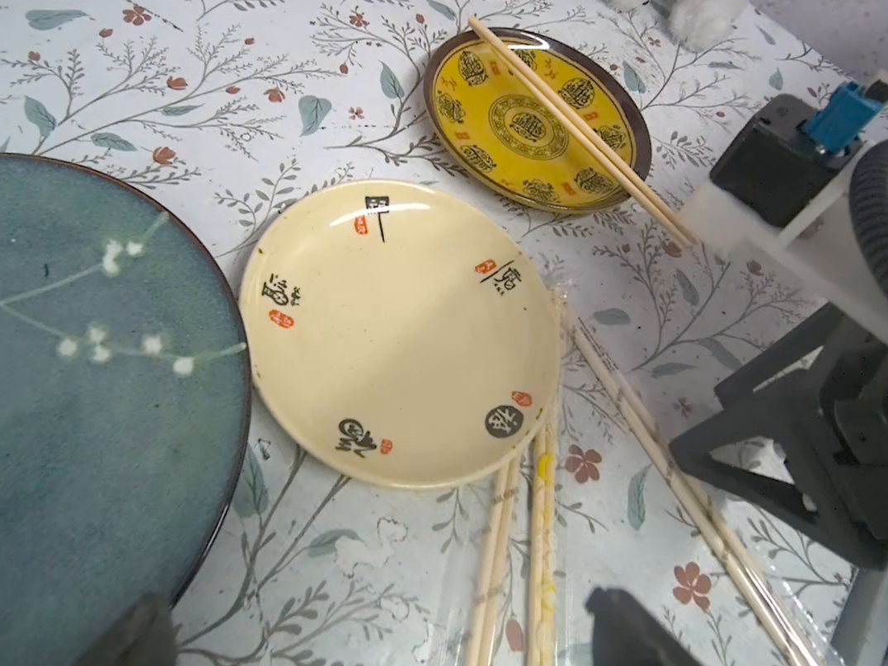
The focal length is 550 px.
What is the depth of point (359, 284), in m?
0.268
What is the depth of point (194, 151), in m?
0.297
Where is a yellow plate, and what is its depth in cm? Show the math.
Position in the image: (395, 302)
Endpoints: (372, 181), (432, 487)
Apparent span = √((432 - 372)² + (487 - 181)²) = 312 px
Real span ≈ 14.7 cm
Depth = focal length × real span / apparent span = 550 × 14.7 / 312 = 25.9 cm
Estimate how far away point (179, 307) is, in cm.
23.0
